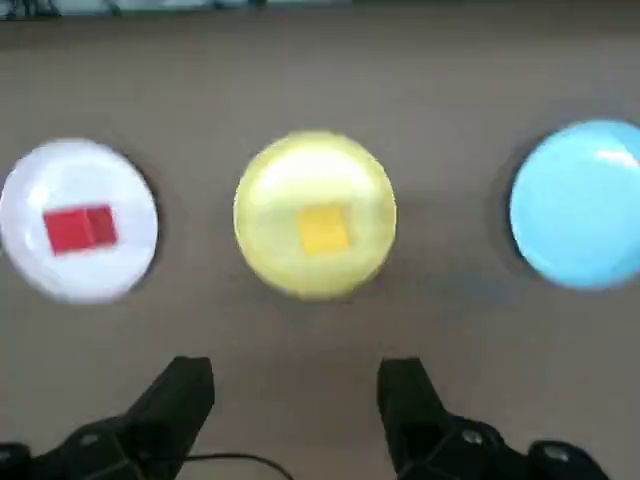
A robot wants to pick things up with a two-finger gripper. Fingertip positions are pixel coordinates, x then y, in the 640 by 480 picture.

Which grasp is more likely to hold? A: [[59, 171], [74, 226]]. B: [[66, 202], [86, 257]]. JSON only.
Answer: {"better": "B", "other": "finger_hits_object"}

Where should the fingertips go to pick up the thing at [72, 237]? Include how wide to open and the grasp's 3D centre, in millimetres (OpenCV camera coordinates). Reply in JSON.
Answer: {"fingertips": [[77, 192], [93, 263]], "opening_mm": 82, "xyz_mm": [-271, -18, 438]}

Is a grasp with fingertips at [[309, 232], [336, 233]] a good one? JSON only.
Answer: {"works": false, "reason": "too_narrow"}

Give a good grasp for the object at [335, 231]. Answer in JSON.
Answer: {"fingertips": [[289, 232], [356, 225]]}

